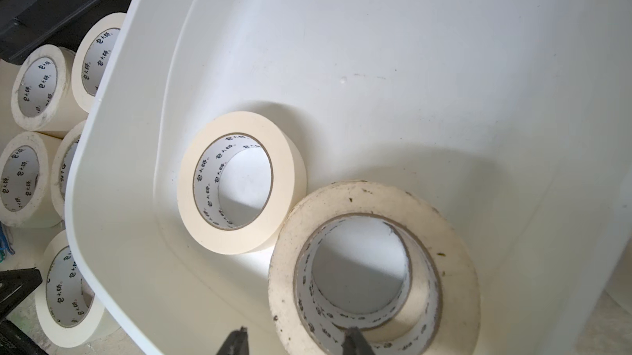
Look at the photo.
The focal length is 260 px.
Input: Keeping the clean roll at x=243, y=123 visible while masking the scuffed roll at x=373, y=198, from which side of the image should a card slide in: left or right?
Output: Right.
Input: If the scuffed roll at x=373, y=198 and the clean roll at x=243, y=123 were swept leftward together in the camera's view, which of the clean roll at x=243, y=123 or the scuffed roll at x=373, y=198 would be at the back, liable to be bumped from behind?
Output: The scuffed roll.
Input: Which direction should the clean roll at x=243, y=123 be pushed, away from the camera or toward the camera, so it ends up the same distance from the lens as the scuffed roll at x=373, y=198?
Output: Toward the camera.
